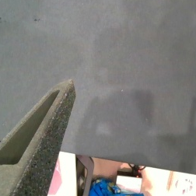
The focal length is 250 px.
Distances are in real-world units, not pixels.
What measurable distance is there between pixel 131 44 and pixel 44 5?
0.092m

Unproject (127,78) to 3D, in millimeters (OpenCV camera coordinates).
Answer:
(30, -19, 257)

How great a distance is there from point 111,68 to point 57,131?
159mm

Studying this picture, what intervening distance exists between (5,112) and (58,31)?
95 millimetres

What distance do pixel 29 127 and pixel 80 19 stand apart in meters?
0.184

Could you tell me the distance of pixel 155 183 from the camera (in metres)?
0.989

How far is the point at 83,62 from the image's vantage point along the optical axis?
0.260m

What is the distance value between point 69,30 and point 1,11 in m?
0.066

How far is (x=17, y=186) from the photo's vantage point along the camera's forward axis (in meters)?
0.074

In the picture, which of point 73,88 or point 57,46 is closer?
point 73,88

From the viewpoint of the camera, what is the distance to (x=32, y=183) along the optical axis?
0.276 feet

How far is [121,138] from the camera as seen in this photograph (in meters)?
0.261

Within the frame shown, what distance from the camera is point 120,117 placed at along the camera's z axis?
0.260 metres

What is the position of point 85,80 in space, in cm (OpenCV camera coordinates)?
(-1.1, -1.8, 26.1)

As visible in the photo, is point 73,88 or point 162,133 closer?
point 73,88

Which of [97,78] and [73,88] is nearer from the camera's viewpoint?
[73,88]

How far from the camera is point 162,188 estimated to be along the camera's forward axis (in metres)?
0.987

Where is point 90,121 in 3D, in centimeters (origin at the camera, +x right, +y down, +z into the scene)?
(-0.6, 2.4, 26.3)

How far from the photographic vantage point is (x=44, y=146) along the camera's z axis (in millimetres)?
93

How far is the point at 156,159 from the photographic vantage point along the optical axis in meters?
0.259
